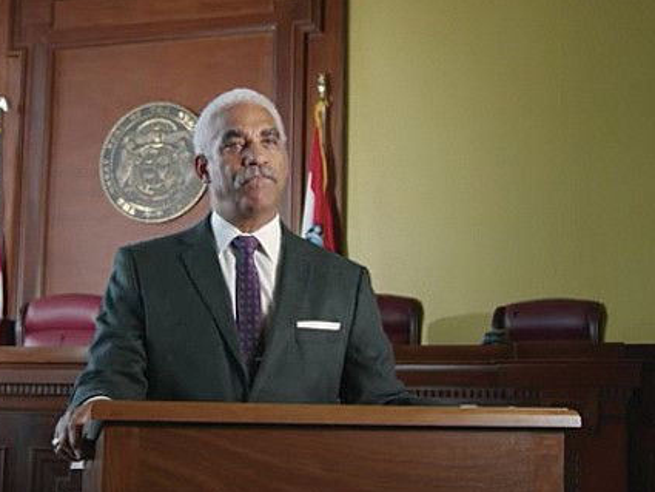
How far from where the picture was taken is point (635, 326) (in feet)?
19.6

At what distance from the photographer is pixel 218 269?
7.16 feet

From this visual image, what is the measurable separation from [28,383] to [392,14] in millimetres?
3309

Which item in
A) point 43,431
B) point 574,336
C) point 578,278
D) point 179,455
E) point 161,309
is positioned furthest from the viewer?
point 578,278

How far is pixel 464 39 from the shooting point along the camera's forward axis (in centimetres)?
641

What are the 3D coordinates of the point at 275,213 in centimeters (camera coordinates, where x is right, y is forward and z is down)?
(-10, 224, -6)

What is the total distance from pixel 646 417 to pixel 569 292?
227 cm

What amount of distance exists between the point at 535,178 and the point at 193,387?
171 inches

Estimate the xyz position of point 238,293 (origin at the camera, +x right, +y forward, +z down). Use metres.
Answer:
(-0.16, 2.19, 0.09)

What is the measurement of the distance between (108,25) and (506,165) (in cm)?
243

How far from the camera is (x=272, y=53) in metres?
6.65

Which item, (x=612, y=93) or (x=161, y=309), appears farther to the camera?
(x=612, y=93)

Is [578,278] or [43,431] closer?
[43,431]

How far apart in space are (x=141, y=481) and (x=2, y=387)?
2.68m

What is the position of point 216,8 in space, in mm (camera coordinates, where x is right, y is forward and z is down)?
(-618, 6796, -1321)

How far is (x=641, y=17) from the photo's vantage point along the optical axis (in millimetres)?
6177

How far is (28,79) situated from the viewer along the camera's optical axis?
23.1ft

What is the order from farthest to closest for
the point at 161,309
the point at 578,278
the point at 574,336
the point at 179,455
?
the point at 578,278 → the point at 574,336 → the point at 161,309 → the point at 179,455

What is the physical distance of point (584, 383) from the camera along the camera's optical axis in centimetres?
379

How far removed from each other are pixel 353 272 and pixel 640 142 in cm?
413

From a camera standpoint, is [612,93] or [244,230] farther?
[612,93]

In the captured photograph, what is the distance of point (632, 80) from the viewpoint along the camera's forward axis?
6.15 m

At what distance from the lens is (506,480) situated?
1.63m
